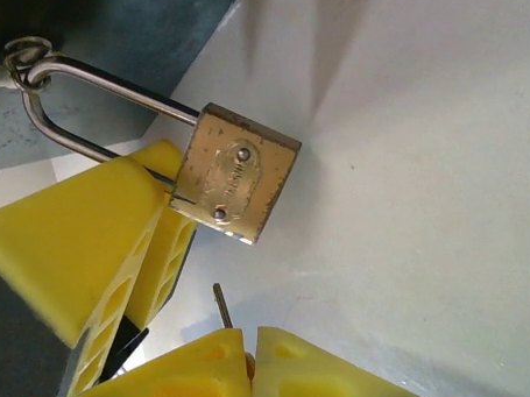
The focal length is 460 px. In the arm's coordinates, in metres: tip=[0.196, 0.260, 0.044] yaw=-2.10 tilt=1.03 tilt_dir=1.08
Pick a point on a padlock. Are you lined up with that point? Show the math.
Padlock: pixel (234, 186)
Going straight down, the gripper lands at: (374, 295)
Gap right in the image ≈ -0.029 m
Gap up in the image ≈ 0.022 m
Image right, in the arm's axes = (cos(yaw), sin(yaw)) = (cos(-2.10), sin(-2.10)) = (-0.505, -0.863)
Image up, in the arm's axes = (-sin(yaw), cos(yaw)) = (0.863, -0.505)
Move = gap right * image right + gap up * image up = -0.029 * (-0.505, -0.863) + 0.022 * (0.863, -0.505) = (0.034, 0.014) m
New position = tip + move = (0.196, 0.260) + (0.034, 0.014) = (0.230, 0.274) m
Distance to move = sqrt(0.034^2 + 0.014^2) = 0.037 m
Lined up (within 0.02 m)? 0.037 >= 0.02, so no
